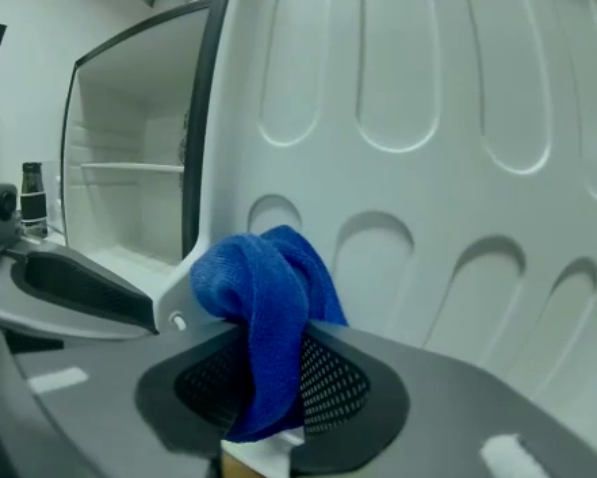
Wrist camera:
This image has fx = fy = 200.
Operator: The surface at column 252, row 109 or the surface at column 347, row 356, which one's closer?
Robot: the surface at column 347, row 356
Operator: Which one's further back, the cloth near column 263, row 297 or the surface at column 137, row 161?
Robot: the surface at column 137, row 161
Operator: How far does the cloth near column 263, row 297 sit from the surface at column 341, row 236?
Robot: about 2.1in
